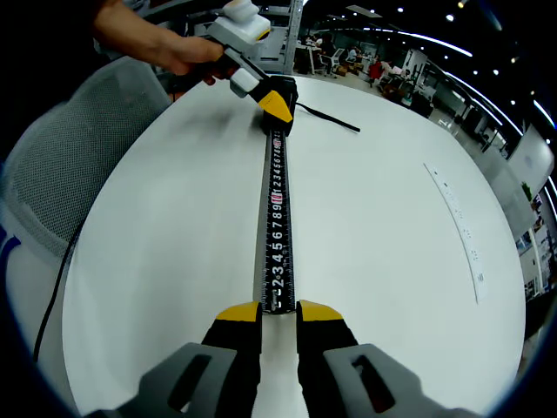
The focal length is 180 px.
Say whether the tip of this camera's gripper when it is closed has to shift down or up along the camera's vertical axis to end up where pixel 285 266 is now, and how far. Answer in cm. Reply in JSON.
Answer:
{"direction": "up", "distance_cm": 2.3}

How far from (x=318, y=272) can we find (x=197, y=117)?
0.333 meters

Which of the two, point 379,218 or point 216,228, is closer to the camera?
point 216,228

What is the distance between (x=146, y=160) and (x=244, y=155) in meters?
0.156

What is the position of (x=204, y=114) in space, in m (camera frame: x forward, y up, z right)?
(0.295, 0.198, -0.154)

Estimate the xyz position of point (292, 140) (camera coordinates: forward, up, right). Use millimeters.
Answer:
(263, 114, 13)

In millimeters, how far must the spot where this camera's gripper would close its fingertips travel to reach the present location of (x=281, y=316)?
19

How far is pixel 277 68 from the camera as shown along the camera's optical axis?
0.823 m

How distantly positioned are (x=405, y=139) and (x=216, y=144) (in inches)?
16.53

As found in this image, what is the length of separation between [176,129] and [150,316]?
11.65 inches

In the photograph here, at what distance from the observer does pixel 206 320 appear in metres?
0.120

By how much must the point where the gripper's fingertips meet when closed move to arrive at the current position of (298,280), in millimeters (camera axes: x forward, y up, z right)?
(24, 7, 8)

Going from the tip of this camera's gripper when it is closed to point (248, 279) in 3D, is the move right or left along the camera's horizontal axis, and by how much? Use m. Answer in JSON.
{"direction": "left", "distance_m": 0.034}

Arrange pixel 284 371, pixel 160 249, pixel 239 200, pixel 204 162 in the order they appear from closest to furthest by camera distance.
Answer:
pixel 284 371 < pixel 160 249 < pixel 239 200 < pixel 204 162

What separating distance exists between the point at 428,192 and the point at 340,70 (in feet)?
16.320

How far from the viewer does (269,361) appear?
0.107m

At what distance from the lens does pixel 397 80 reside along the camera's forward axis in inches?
119.50

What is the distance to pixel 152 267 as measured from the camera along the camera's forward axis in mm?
134

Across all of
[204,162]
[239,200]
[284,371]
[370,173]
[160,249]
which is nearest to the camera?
[284,371]

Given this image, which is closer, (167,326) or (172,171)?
(167,326)

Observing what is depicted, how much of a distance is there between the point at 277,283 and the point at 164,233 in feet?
0.398

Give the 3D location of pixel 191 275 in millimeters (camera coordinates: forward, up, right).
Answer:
(138, -51, -79)

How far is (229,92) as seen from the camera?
371 mm

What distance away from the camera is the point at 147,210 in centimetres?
16.6

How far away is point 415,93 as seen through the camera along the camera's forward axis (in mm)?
2942

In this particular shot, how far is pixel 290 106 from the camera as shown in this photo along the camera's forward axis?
0.236m

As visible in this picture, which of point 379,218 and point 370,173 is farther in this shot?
point 370,173
